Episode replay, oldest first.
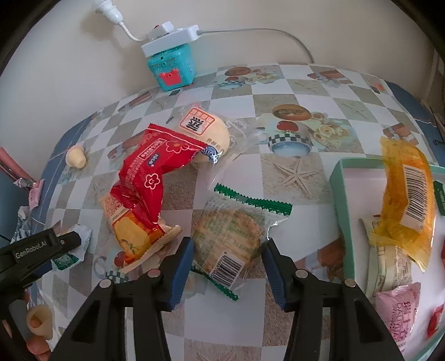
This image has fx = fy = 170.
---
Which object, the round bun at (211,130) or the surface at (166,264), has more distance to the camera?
the round bun at (211,130)

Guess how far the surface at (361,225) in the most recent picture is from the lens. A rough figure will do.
12 centimetres

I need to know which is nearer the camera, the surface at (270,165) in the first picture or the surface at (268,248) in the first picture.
the surface at (268,248) in the first picture

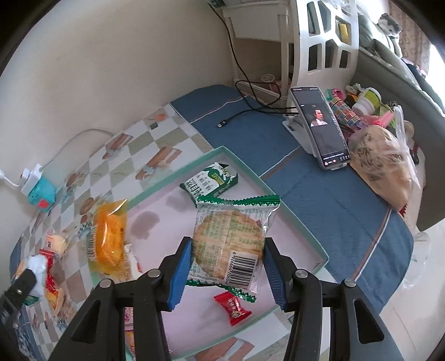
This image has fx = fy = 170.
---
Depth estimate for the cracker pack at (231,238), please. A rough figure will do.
11 centimetres

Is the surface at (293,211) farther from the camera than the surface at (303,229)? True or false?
true

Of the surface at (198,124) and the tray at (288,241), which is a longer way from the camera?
the surface at (198,124)

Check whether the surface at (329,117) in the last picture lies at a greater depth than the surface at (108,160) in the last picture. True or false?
false

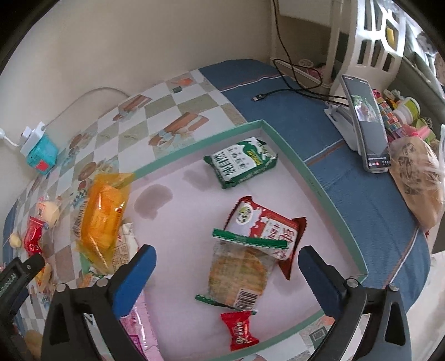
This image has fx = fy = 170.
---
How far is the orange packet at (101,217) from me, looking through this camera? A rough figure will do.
14 centimetres

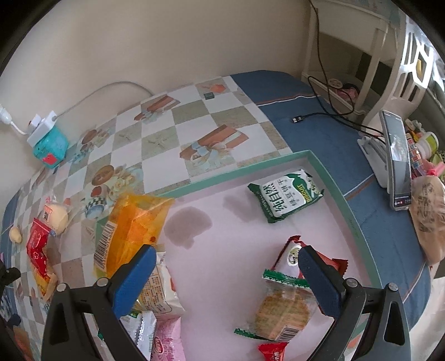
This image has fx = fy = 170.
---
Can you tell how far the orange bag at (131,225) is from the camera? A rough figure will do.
13 centimetres

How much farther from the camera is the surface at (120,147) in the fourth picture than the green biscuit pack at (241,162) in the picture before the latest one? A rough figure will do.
8 centimetres

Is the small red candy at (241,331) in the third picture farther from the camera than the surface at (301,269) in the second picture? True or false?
true

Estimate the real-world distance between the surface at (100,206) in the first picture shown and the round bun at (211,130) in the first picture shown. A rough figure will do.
18 centimetres

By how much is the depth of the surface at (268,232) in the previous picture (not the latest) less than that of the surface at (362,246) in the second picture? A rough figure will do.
4 centimetres

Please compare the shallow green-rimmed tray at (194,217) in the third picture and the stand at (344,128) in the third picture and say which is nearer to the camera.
the shallow green-rimmed tray

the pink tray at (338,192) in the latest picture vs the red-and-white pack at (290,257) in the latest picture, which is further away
the pink tray

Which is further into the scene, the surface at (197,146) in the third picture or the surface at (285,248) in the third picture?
the surface at (197,146) in the third picture

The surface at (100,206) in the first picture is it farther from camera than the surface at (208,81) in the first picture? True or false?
false

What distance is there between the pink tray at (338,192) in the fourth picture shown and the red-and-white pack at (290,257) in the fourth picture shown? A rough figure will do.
10 centimetres

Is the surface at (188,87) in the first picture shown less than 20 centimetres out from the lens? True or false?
false

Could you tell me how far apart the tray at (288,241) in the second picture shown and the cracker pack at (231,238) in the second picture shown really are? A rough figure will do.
13 centimetres

